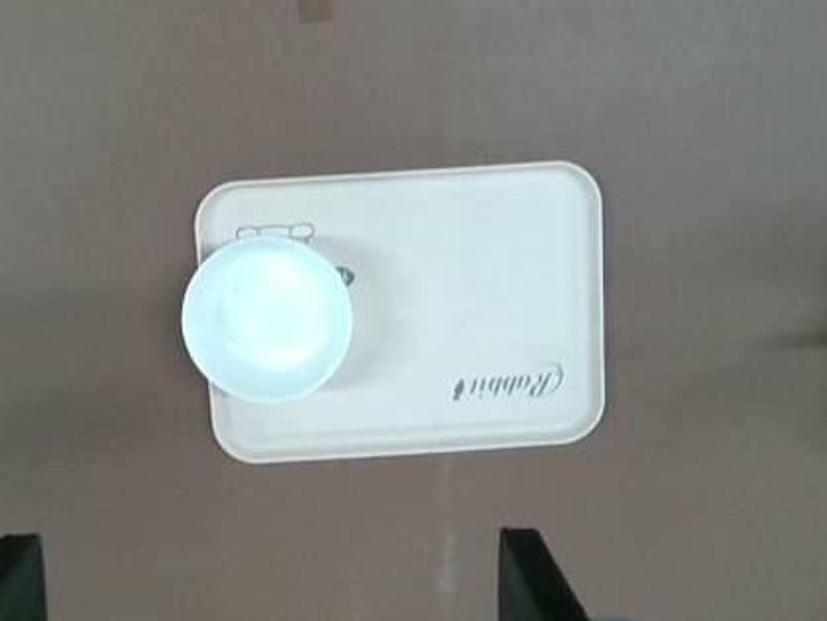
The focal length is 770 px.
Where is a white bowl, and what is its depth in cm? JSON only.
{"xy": [266, 314], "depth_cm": 57.9}
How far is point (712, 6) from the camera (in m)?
0.566
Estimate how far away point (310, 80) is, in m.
0.574
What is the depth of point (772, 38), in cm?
56.9
